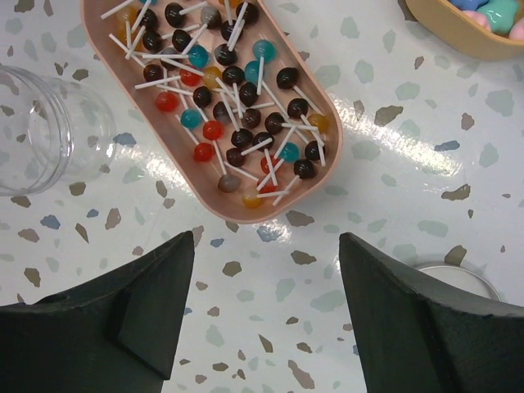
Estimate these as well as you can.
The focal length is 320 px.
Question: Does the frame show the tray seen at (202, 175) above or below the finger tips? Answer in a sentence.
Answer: In the frame, the tray seen at (202, 175) is above the finger tips.

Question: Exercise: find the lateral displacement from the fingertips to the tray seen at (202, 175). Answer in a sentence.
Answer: The side-to-side move that centers the gripper on the tray seen at (202, 175) is 1.8in left.

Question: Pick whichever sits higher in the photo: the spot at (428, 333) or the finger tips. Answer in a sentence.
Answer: In the photo, the finger tips appear higher than the spot at (428, 333).

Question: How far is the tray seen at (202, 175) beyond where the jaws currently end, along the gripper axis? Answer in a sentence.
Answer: The approach-axis offset between the TCP and the tray seen at (202, 175) is 3.1in.

